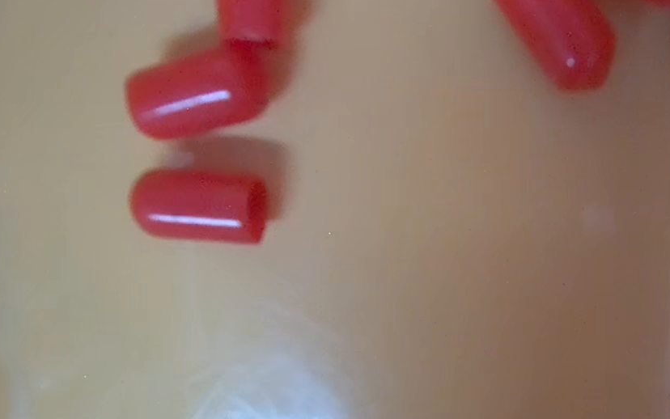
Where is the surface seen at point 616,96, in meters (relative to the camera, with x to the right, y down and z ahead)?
(0.040, -0.015, 0.073)

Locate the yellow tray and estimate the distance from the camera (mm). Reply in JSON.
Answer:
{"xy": [464, 338], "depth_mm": 84}

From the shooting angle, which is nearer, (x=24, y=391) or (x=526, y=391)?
(x=526, y=391)

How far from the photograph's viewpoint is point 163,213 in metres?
0.085

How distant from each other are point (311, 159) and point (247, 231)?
0.014 meters

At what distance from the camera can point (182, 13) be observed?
8.7 centimetres

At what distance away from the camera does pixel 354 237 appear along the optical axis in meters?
0.086

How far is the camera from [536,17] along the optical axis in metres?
0.069

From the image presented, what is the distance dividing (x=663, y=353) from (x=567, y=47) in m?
0.047

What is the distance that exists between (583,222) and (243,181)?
5.0 centimetres

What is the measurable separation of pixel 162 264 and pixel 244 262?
0.013 meters

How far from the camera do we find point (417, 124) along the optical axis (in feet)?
0.266

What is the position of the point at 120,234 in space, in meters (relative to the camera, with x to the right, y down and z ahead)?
(-0.031, 0.004, 0.095)

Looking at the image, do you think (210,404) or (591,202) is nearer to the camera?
(591,202)

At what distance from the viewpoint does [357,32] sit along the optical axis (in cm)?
8.2

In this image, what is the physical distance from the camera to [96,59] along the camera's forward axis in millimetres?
91

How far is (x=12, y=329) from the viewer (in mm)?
102
